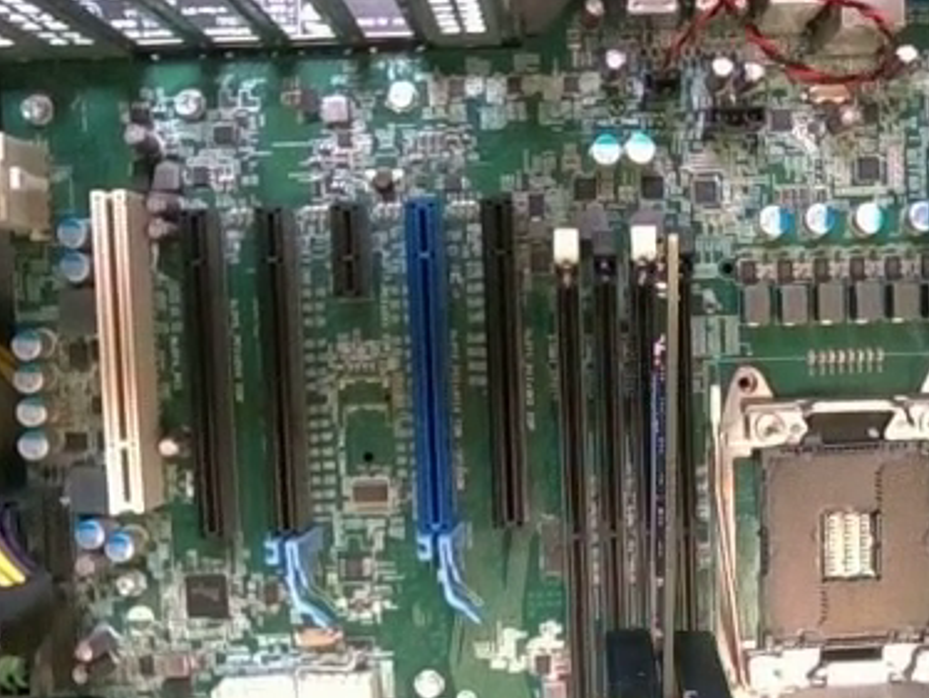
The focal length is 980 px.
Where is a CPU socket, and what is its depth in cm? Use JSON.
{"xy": [835, 520], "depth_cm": 27.8}
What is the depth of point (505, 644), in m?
0.279
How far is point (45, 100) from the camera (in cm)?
26.6
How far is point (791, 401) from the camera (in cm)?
27.6
